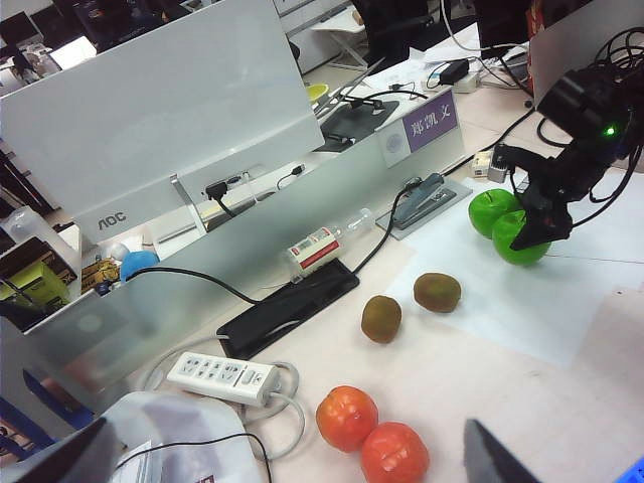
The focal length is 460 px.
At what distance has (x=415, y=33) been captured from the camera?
2.037 meters

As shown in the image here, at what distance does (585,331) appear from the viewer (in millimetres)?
602

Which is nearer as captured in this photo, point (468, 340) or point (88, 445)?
point (88, 445)

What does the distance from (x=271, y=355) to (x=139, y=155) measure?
46.0cm

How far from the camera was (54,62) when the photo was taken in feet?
11.928

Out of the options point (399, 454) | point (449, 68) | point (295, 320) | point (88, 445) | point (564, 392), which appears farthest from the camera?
point (449, 68)

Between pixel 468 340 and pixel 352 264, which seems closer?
pixel 468 340

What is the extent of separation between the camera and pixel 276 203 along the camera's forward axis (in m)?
0.830

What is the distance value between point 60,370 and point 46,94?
1.543 feet

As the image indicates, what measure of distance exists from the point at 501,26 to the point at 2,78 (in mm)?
3601

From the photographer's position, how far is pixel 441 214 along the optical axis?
0.879m

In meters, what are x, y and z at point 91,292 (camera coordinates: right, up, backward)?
(-0.389, -0.081, -0.747)

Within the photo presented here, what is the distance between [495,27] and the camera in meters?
1.123

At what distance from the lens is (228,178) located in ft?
3.070

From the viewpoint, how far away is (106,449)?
89 millimetres

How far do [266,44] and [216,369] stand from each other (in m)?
0.576

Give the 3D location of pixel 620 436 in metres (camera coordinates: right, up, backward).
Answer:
(0.315, -0.211, -0.498)

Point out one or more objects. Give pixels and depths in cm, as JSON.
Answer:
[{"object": "white sheet", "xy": [548, 291], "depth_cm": 66.7}]
